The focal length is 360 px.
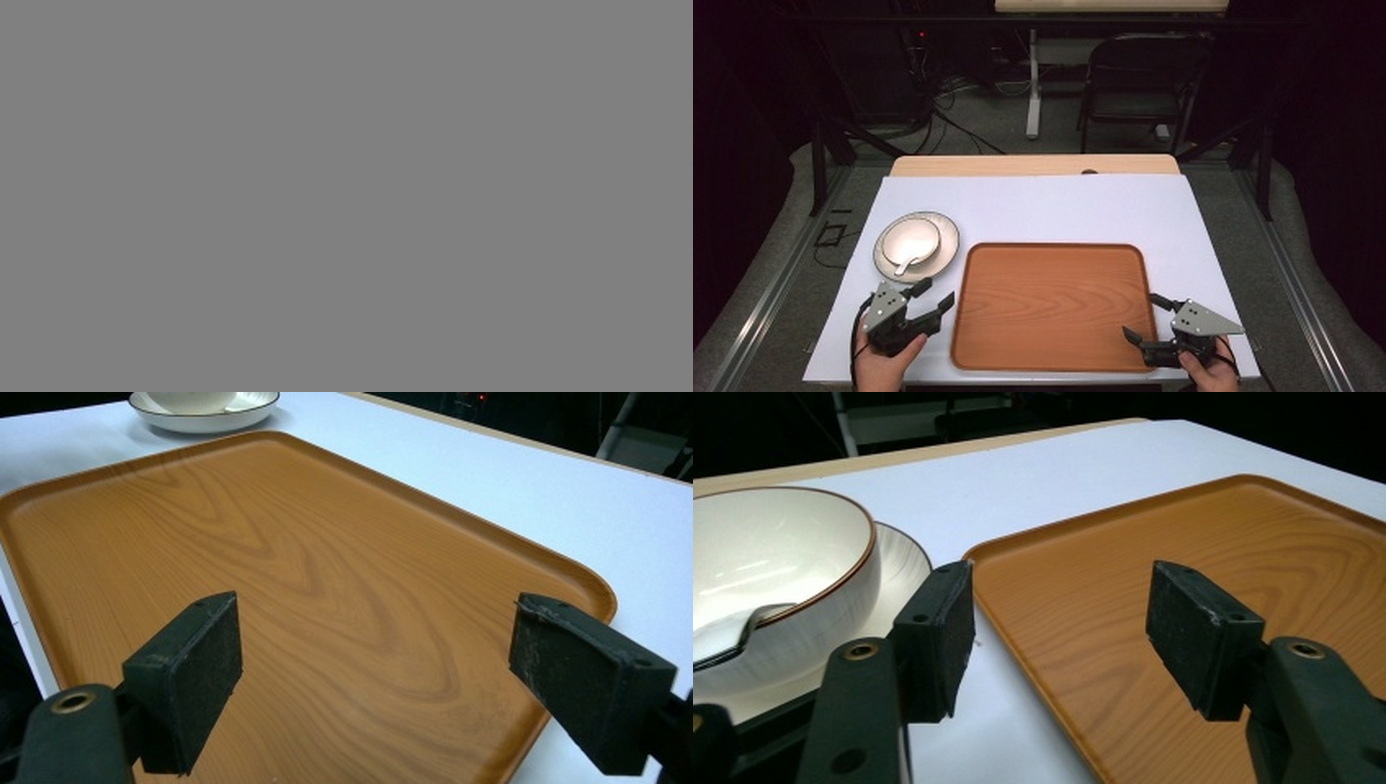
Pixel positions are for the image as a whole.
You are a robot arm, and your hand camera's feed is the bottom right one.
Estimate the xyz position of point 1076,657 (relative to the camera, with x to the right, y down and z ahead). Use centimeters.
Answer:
(2.1, 3.9, 20.2)

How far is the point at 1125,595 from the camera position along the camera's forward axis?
24.6cm

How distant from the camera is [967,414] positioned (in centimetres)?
127.6

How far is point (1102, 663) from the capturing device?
20.0cm

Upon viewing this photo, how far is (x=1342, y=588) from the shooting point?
0.873 ft

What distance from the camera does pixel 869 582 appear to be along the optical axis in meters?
0.160

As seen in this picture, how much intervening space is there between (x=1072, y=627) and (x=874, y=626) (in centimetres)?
11.8

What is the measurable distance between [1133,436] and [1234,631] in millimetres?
525

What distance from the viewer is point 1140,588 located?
25.2 cm

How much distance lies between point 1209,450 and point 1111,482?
0.697ft

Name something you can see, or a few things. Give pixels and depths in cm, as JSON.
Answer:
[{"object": "spoon", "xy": [729, 632], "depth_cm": 9.5}]

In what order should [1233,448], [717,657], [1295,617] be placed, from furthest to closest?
[1233,448] → [1295,617] → [717,657]

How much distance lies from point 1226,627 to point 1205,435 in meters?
0.596

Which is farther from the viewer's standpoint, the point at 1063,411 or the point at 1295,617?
the point at 1063,411

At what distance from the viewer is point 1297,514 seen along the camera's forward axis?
35.8cm

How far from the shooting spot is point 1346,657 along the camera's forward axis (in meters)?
0.214

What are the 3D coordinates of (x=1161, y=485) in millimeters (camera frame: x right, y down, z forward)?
(138, -116, 402)

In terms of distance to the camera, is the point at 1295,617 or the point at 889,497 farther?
the point at 889,497
